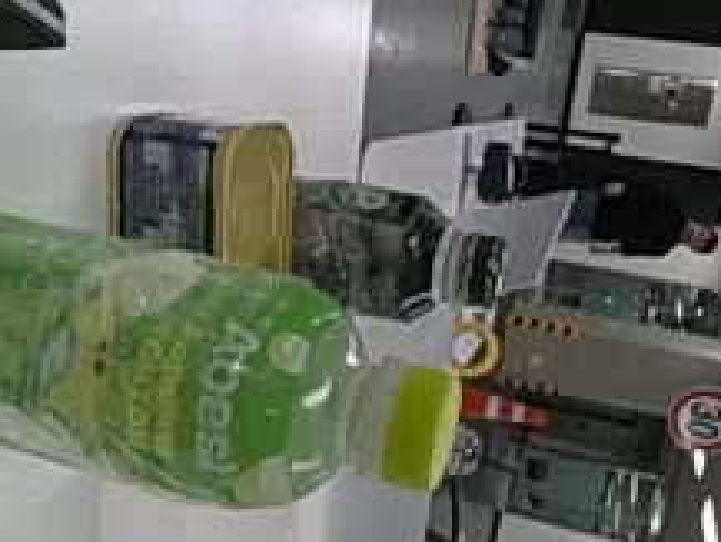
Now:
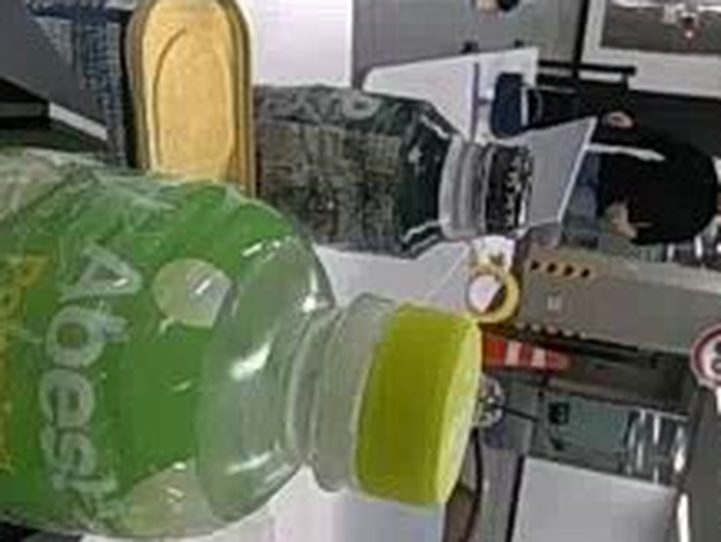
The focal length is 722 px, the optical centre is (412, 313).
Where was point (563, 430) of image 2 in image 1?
[540, 487]
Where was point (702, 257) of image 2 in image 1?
[682, 320]
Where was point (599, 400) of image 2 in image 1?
[578, 458]
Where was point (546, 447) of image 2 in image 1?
[524, 503]
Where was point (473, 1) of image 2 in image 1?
[466, 66]
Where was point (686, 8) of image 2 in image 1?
[670, 80]
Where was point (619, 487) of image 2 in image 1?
out of view
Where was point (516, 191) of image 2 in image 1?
[493, 273]
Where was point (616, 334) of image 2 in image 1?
[595, 392]
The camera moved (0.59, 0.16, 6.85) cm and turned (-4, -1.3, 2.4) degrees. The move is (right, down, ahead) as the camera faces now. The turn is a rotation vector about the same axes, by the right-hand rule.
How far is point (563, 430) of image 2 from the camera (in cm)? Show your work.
In image 1: (540, 487)
Lens distortion: small
With the camera's turn undone = (540, 487) rotated by (4, 1.3, -2.4) degrees = (561, 429)
Disparity in x = 561 - 563 = -2 px, too small to triangulate
Estimated depth ~ 1289.6 cm
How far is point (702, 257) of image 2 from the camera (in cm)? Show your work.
In image 1: (682, 320)
Lens distortion: small
With the camera's turn undone = (682, 320) rotated by (4, 1.3, -2.4) degrees = (700, 258)
Disparity in x = 700 - 702 = -2 px, too small to triangulate
Estimated depth ~ 1087.9 cm
